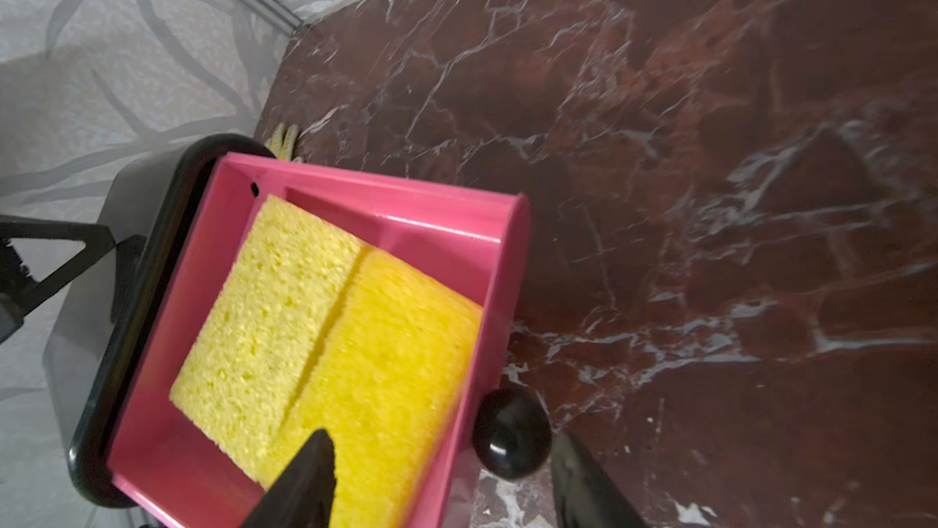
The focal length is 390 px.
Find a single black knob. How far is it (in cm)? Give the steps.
Location: (509, 432)
Edges: (475, 451), (547, 414)
Size in the image = √((547 − 475)² + (451 − 414)²) = 81 px
Actual size ≈ 2.9 cm
Distance = focal length × actual size ÷ size in the image = 390 × 2.9 ÷ 81 = 14.0 cm
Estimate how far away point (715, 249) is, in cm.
20.4
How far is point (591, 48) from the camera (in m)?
0.290
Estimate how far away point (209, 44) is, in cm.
68.2
